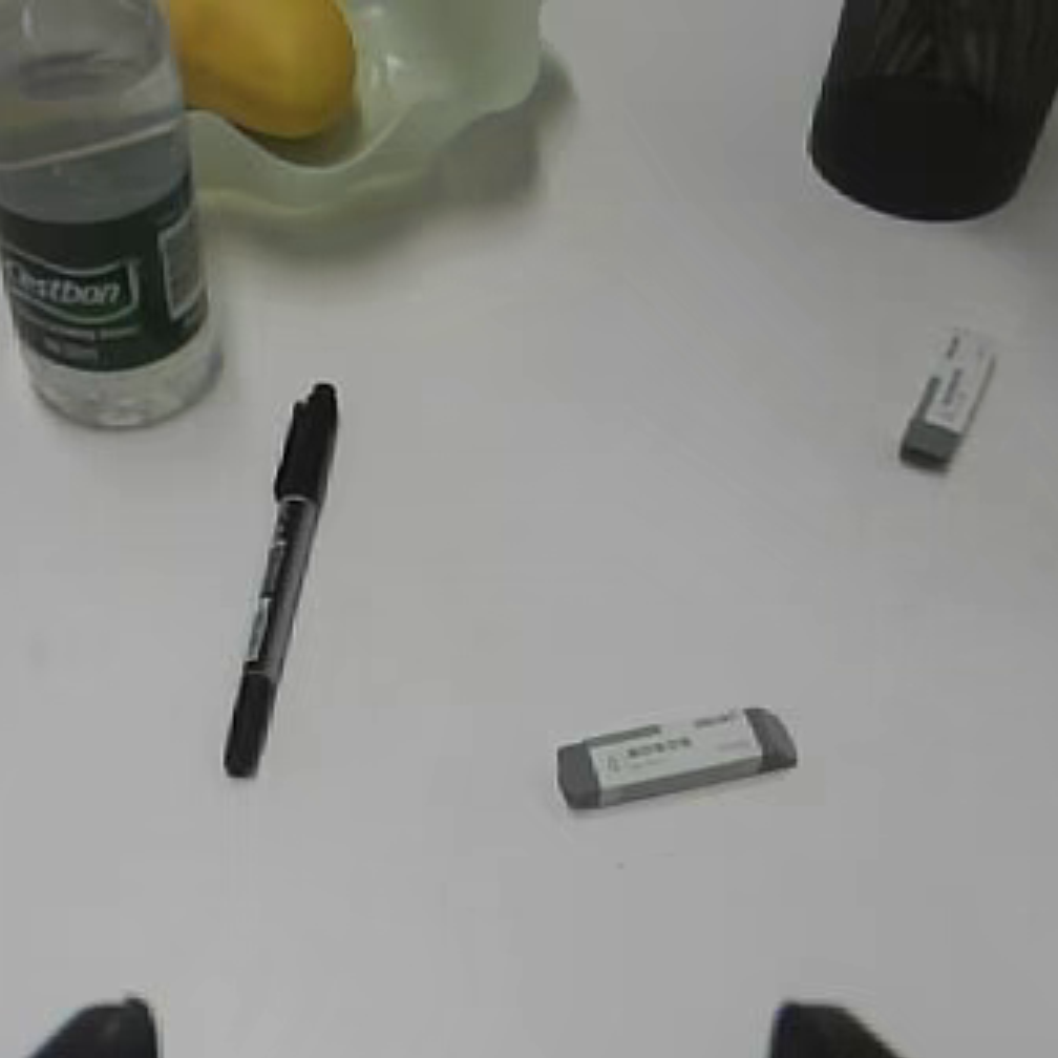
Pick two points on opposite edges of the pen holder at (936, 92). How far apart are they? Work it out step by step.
Physical size ≈ 7.9 cm
Opposite edges: (817, 110), (1050, 110)
Size in the image = 1050 - 817 = 233 px
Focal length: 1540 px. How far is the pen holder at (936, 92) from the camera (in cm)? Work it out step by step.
Distance from the camera = focal length * physical size / size in the image = 1540 * 7.9 / 233 = 52.2 cm
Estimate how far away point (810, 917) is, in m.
0.389
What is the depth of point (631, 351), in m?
0.514
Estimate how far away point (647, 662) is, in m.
0.435
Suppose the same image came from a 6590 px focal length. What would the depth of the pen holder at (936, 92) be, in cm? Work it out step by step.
Distance from the camera = focal length * physical size / size in the image = 6590 * 7.9 / 233 = 223.4 cm
